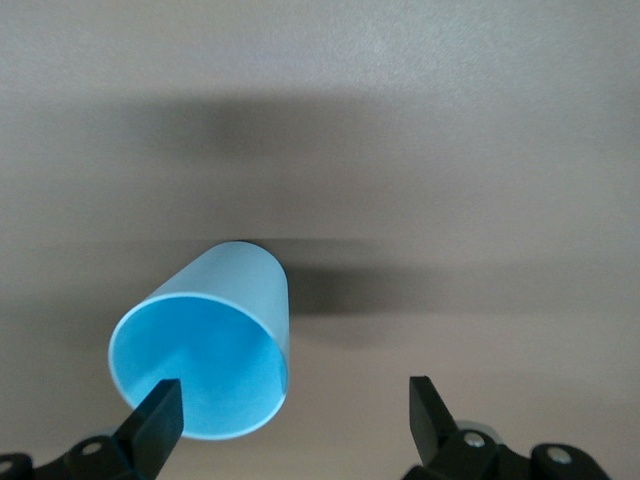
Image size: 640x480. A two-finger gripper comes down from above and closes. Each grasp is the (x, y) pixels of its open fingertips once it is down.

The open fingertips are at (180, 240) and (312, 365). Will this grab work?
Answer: Yes

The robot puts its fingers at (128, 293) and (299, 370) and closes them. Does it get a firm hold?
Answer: Yes

